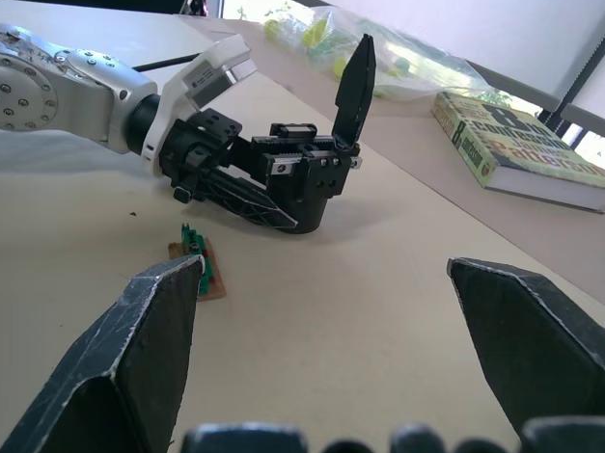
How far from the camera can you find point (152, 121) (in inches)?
10.43

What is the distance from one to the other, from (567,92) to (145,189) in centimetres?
86.3

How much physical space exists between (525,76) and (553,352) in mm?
930

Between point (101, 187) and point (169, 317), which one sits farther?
point (101, 187)

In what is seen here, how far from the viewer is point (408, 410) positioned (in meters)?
0.197

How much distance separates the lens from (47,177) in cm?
27.4

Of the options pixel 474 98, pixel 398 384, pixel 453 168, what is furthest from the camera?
pixel 474 98

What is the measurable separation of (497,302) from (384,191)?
31.1cm

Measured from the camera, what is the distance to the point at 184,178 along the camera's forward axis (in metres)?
0.266

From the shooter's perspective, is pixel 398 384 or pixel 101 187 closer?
pixel 398 384

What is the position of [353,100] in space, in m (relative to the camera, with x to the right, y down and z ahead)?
(0.034, -0.084, 0.251)

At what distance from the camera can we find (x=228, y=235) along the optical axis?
27.3 cm

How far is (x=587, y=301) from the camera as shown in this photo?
0.315 m

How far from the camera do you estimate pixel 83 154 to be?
1.005 feet

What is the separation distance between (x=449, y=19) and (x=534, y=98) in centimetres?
26.9

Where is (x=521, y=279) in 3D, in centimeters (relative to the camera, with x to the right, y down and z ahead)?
(4.4, 1.1, 7.6)

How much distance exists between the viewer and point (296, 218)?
28.1 centimetres

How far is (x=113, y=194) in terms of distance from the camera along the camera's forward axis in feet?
0.912

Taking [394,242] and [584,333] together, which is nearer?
[584,333]

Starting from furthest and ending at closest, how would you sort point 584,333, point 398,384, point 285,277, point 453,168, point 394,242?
point 453,168 > point 394,242 > point 285,277 > point 398,384 > point 584,333

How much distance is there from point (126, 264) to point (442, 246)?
0.251 meters

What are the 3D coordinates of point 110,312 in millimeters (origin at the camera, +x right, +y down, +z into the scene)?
(-35, 16, 69)

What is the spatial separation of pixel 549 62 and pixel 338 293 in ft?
2.693
